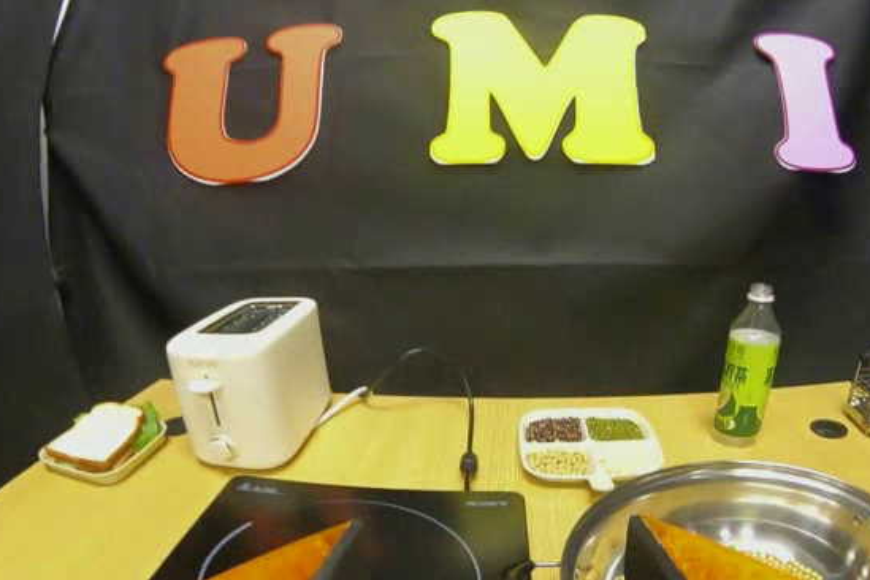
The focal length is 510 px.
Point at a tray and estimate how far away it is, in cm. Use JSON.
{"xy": [618, 458], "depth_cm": 46.0}
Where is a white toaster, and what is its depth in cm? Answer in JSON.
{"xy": [246, 360], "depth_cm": 42.0}
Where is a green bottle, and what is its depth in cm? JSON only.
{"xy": [753, 331], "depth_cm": 46.1}
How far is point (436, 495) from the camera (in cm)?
38.5
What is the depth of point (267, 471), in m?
0.456
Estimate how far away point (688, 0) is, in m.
0.650
